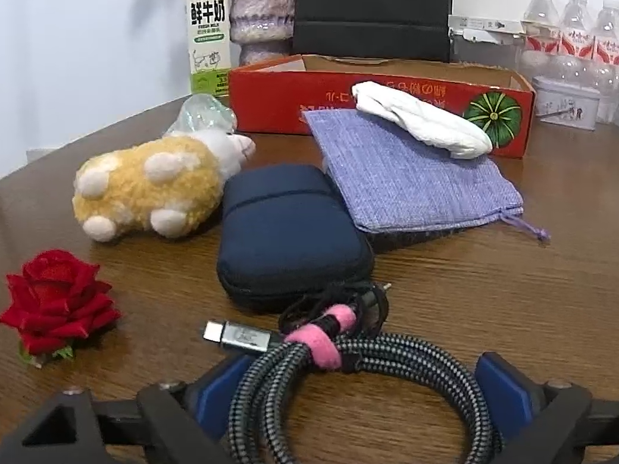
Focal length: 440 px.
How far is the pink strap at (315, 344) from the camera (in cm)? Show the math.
Actual size ≈ 2.1 cm
Edges: (296, 329), (340, 364)
Size in pixels = sqrt((340 - 296)^2 + (364 - 329)^2) = 56 px
Depth = focal length * actual size / size in pixels = 440 * 2.1 / 56 = 16.5 cm
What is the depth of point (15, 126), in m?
1.04
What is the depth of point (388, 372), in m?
0.17
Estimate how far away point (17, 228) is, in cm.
27.5
